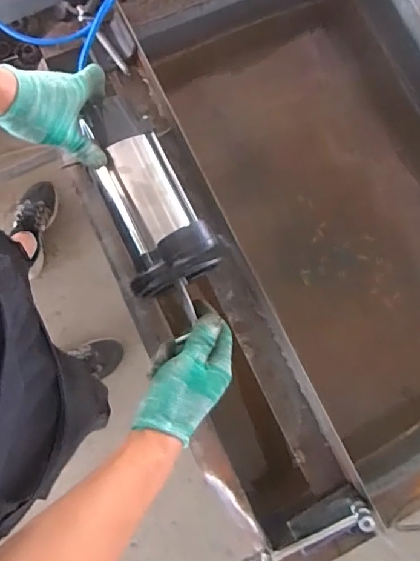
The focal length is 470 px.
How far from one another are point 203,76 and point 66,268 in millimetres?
720

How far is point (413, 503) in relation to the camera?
60.7cm

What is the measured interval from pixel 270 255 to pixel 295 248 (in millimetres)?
46

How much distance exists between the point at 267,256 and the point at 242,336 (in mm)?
257

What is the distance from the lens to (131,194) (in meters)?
0.522

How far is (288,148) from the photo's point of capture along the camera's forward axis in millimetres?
892

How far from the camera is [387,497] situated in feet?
2.014

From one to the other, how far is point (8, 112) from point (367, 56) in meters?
0.662

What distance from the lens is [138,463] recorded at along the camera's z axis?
439 mm

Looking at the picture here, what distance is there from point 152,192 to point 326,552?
0.469 m

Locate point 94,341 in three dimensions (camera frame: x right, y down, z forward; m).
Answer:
(-0.331, 0.158, 1.328)

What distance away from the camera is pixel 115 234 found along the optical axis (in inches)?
23.53

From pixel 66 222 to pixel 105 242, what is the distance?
3.111ft

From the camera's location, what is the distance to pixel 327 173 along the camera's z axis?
0.875 metres

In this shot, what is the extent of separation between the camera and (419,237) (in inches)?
32.01

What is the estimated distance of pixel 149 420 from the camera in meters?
0.459

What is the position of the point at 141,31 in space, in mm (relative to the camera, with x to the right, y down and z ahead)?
(-104, -370, 658)

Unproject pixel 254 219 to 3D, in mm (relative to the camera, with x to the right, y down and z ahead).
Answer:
(72, -114, 821)
